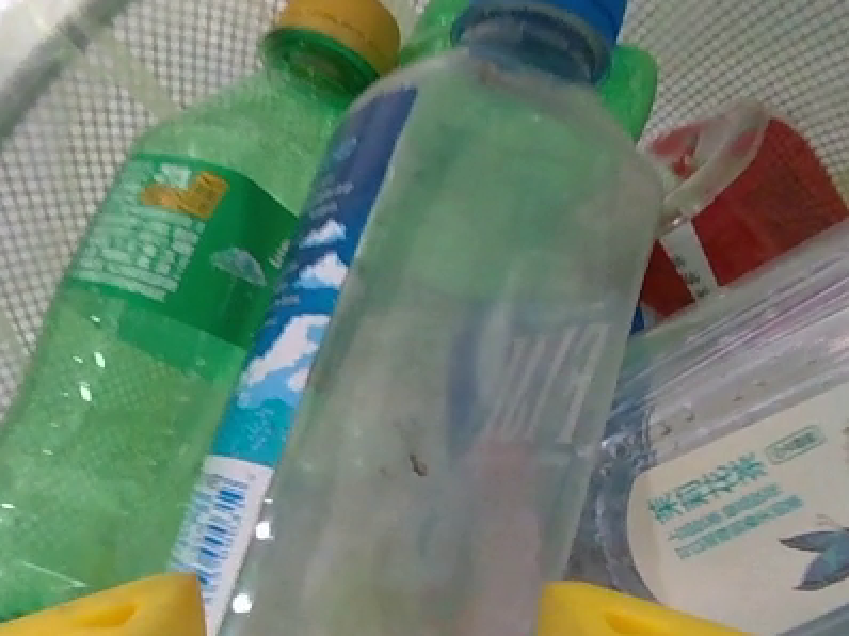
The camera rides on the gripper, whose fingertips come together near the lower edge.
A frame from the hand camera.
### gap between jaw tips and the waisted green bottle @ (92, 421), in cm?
7.9 cm

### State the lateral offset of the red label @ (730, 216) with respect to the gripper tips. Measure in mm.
87 mm right

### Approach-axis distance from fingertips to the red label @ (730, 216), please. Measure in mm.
125 mm

